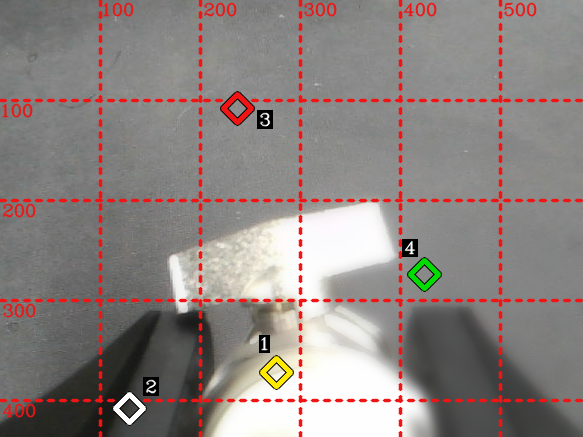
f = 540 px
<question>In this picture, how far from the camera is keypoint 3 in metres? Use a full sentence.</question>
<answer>From the lens, keypoint 3 is about 0.549 metres away.</answer>
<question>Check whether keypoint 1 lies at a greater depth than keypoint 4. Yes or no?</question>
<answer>no</answer>
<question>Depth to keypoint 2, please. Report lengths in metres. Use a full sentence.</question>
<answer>Keypoint 2 lies at roughly 0.087 metres from the camera.</answer>
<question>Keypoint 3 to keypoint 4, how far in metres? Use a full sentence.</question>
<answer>The Euclidean distance from keypoint 3 to keypoint 4 measures 0.254 metres.</answer>
